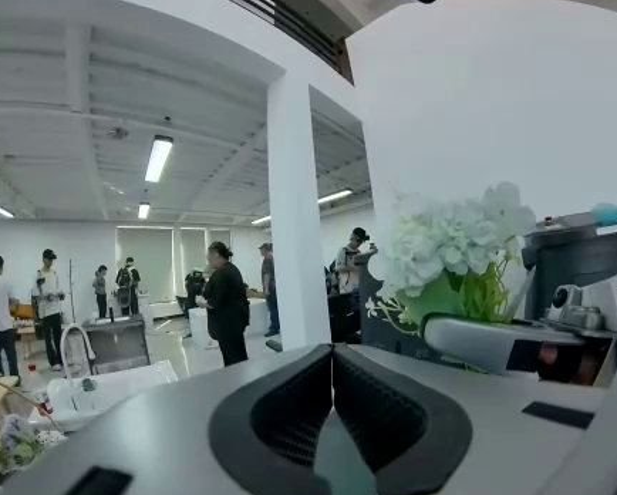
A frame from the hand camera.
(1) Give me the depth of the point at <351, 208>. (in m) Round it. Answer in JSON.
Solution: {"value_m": 4.7}
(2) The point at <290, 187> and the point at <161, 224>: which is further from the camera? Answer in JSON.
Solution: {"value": "point at <161, 224>"}
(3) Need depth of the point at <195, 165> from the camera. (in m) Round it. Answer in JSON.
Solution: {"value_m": 3.0}
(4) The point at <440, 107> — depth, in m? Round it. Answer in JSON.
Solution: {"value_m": 1.4}
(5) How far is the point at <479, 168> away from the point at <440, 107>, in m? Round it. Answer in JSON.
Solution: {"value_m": 0.6}
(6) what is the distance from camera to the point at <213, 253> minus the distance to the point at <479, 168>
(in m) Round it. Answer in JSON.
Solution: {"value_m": 0.8}
